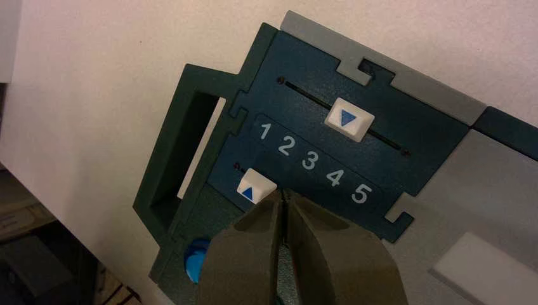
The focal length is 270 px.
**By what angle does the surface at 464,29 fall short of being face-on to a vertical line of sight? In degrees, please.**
0

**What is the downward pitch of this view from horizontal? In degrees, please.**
65

